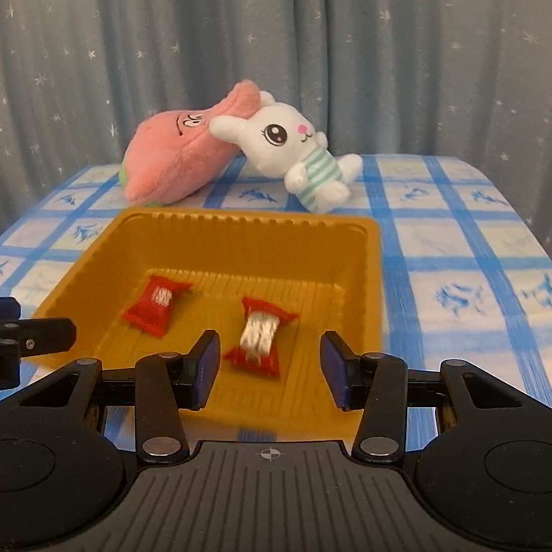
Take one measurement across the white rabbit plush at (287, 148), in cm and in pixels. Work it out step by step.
True span ≈ 15.7 cm
Endpoints: (247, 119), (350, 195)
Span in the image = √((350 - 247)² + (195 - 119)²) = 128 px
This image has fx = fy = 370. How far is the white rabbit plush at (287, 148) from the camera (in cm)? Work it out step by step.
Depth = focal length · true span / span in the image = 370 · 15.7 / 128 = 45.4 cm
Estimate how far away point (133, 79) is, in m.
0.671
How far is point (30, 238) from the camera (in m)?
0.499
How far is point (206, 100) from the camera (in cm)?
74.0
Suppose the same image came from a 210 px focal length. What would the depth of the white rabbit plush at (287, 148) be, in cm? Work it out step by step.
Depth = focal length · true span / span in the image = 210 · 15.7 / 128 = 25.8 cm
